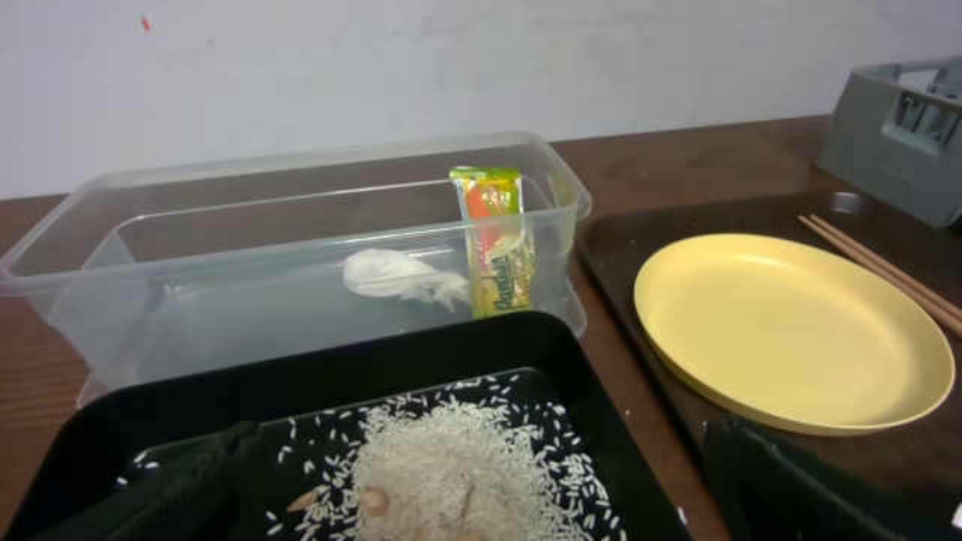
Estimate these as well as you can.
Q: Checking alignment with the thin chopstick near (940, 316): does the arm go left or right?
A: Right
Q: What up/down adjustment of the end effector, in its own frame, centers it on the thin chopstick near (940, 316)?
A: Down by 101 millimetres
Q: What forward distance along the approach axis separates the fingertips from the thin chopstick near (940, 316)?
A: About 214 millimetres
